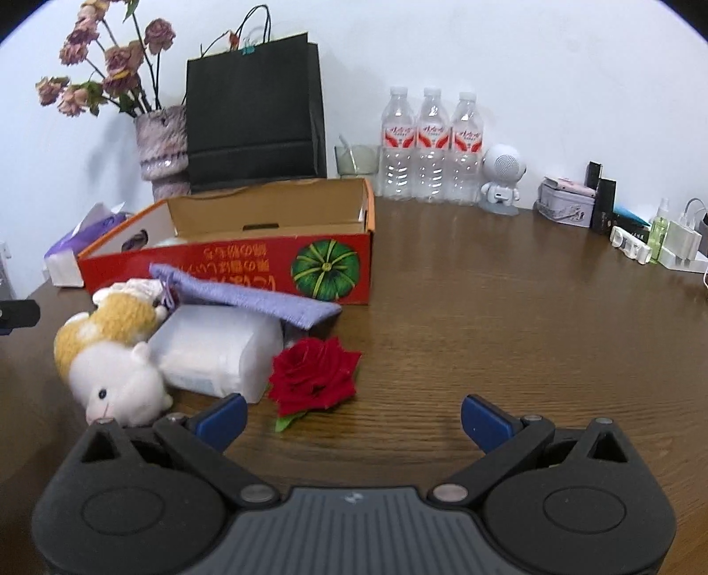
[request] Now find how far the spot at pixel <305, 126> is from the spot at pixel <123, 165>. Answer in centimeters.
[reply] 56.1
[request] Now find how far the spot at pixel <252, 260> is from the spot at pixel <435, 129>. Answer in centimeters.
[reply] 42.9
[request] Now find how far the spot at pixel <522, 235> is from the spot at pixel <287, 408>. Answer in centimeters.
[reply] 44.7
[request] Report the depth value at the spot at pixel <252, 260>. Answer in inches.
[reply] 10.5
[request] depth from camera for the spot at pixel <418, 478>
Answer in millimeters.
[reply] 160
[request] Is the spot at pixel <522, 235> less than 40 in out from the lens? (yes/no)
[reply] Yes
